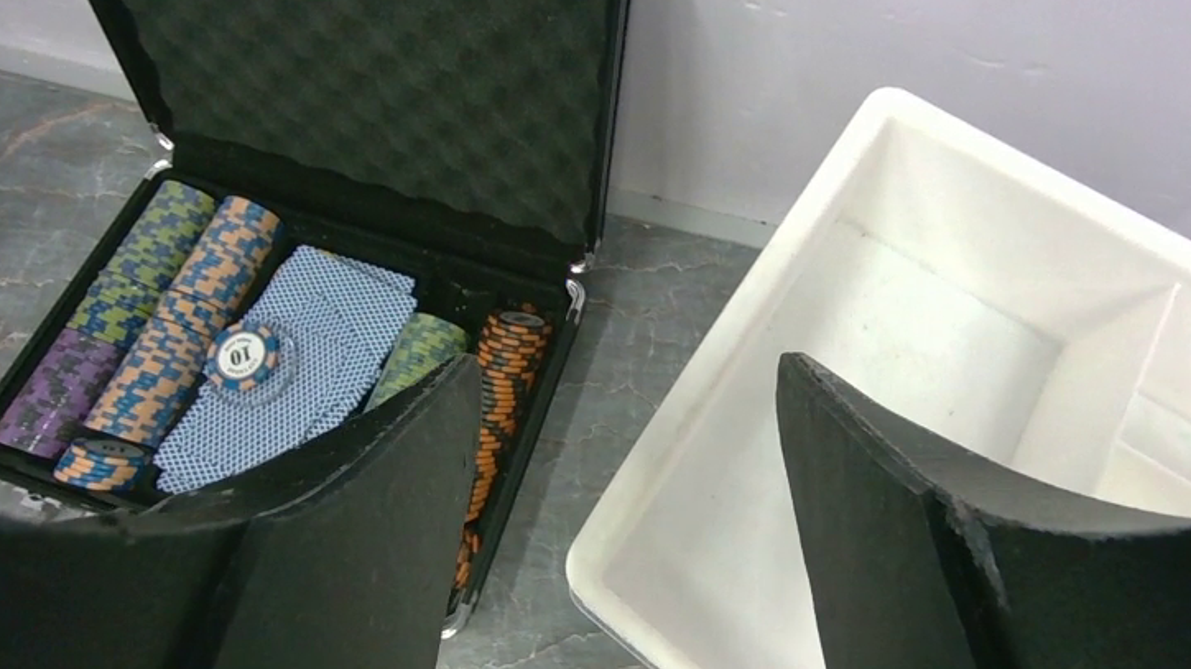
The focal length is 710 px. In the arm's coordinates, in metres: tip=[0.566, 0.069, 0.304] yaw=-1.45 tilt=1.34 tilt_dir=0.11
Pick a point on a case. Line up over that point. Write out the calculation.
Case: pixel (366, 36)
Going straight down, the gripper lands at: (613, 532)
Offset right in the picture ≈ -0.133 m
Offset up in the picture ≈ 0.225 m
Picture right, in the arm's axes = (cos(yaw), sin(yaw)) = (cos(-1.45), sin(-1.45)) = (0.121, -0.993)
Picture up, in the arm's axes = (-sin(yaw), cos(yaw)) = (0.993, 0.121)
Move = offset right × picture right + offset up × picture up = -0.133 × (0.121, -0.993) + 0.225 × (0.993, 0.121) = (0.207, 0.159) m
Target = tip + move = (0.566, 0.069) + (0.207, 0.159) = (0.773, 0.228) m
Distance to move = √(0.207² + 0.159²) = 0.261 m
Lined up already (within 0.02 m)? 0.261 ≥ 0.02, so no
